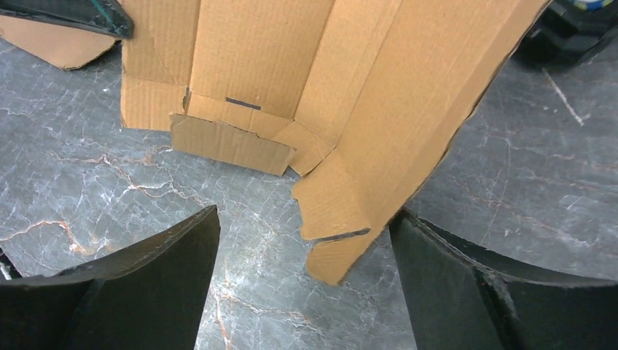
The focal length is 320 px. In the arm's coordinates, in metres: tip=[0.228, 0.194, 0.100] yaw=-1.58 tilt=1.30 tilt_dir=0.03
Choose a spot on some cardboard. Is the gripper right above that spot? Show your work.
Cardboard: pixel (346, 82)
Going straight down, the gripper lands at: (320, 244)
Offset right in the image ≈ 0.025 m
Offset up in the image ≈ 0.109 m
Image right, in the arm's axes = (cos(yaw), sin(yaw)) = (cos(-1.58), sin(-1.58)) = (-0.009, -1.000)
Image up, in the arm's axes = (-sin(yaw), cos(yaw)) = (1.000, -0.009)
Move = offset right × image right + offset up × image up = 0.025 × (-0.009, -1.000) + 0.109 × (1.000, -0.009) = (0.109, -0.026) m
Target = tip + move = (0.228, 0.194) + (0.109, -0.026) = (0.337, 0.168) m
Length of the move = √(0.109² + (-0.026)²) = 0.112 m
Lined up (within 0.02 m)? 0.112 ≥ 0.02, so no
